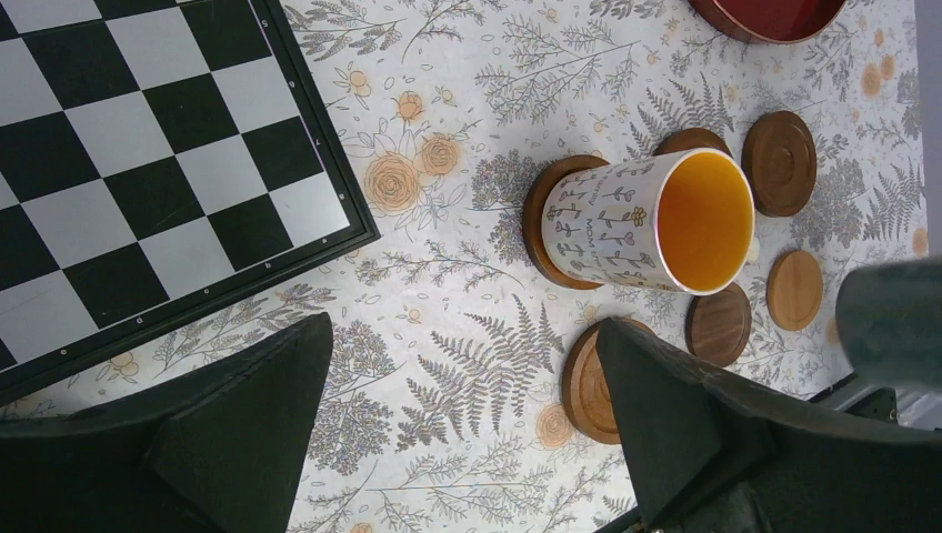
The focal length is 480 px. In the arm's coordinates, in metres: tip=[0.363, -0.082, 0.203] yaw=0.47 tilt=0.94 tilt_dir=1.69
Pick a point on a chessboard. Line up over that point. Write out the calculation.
Chessboard: pixel (134, 167)
Going straight down, the gripper lands at: (349, 295)
Offset right in the image ≈ -0.116 m
Offset up in the image ≈ 0.072 m
Image right, in the arm's axes = (cos(yaw), sin(yaw)) = (cos(0.47), sin(0.47)) = (0.892, 0.453)
Image up, in the arm's axes = (-sin(yaw), cos(yaw)) = (-0.453, 0.892)
Move = offset right × image right + offset up × image up = -0.116 × (0.892, 0.453) + 0.072 × (-0.453, 0.892) = (-0.136, 0.012) m
New position = tip + move = (0.363, -0.082) + (-0.136, 0.012) = (0.227, -0.070) m
Distance to move = √((-0.136)² + 0.012²) = 0.137 m
Lined up to begin with (within 0.02 m)? 0.137 ≥ 0.02, so no
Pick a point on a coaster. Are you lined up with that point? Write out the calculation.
Coaster: pixel (541, 205)
Going straight down, the gripper lands at: (349, 295)
Offset right in the image ≈ 0.144 m
Offset up in the image ≈ 0.066 m
Image right, in the arm's axes = (cos(yaw), sin(yaw)) = (cos(0.47), sin(0.47)) = (0.892, 0.453)
Image up, in the arm's axes = (-sin(yaw), cos(yaw)) = (-0.453, 0.892)
Move = offset right × image right + offset up × image up = 0.144 × (0.892, 0.453) + 0.066 × (-0.453, 0.892) = (0.099, 0.124) m
New position = tip + move = (0.363, -0.082) + (0.099, 0.124) = (0.462, 0.042) m
Distance to move = √(0.099² + 0.124²) = 0.159 m
Lined up (within 0.02 m)? 0.159 ≥ 0.02, so no
